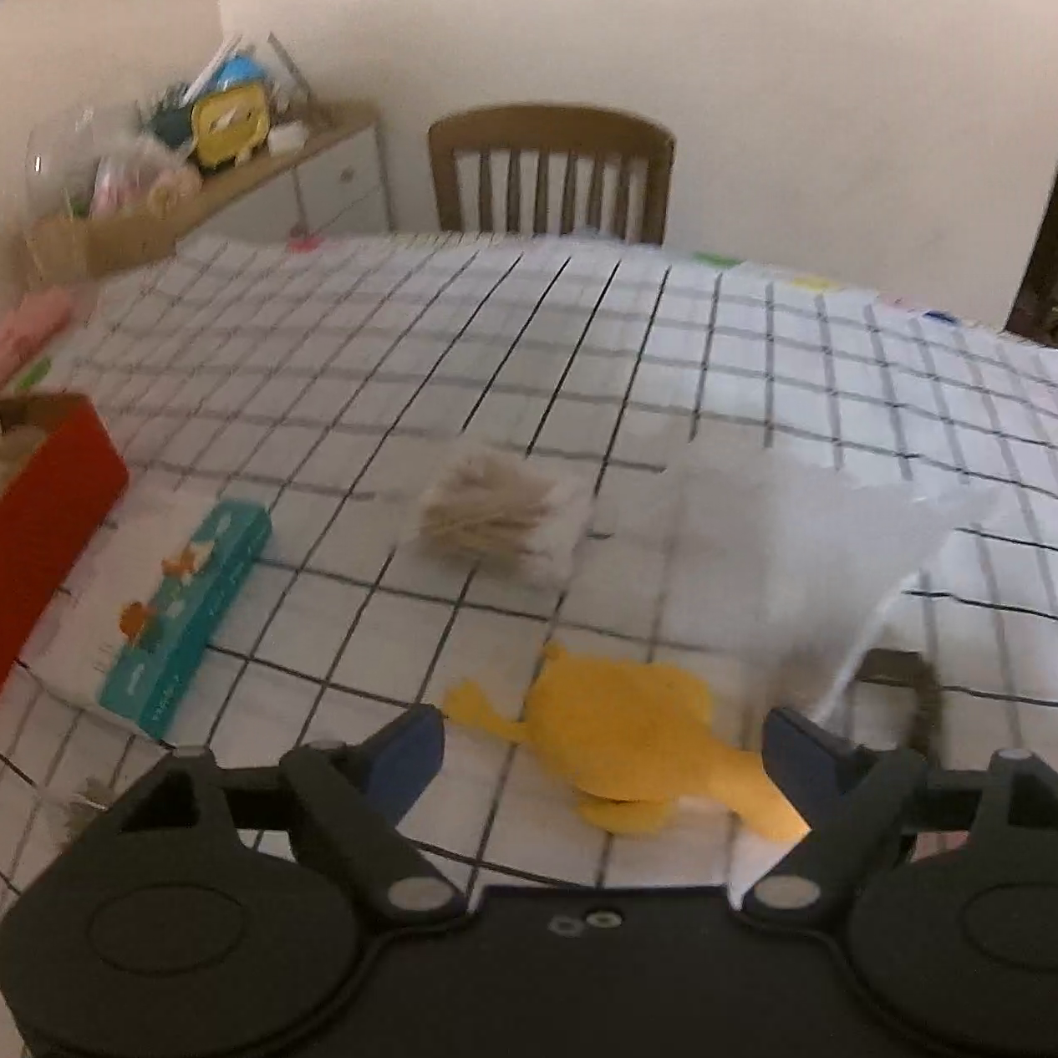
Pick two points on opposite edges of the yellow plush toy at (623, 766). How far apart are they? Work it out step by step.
Physical size: about 5.7 cm
Edges: (585, 818), (691, 675)
Size in pixels = sqrt((691 - 585)^2 + (818 - 675)^2) = 178 px
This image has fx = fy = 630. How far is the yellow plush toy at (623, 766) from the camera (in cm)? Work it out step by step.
Distance = focal length * physical size / size in pixels = 630 * 5.7 / 178 = 20.2 cm
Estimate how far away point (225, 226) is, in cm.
60.4
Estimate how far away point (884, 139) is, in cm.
81.6
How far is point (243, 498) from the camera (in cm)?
27.3
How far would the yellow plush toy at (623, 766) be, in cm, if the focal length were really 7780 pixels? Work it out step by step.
Distance = focal length * physical size / size in pixels = 7780 * 5.7 / 178 = 249.1 cm
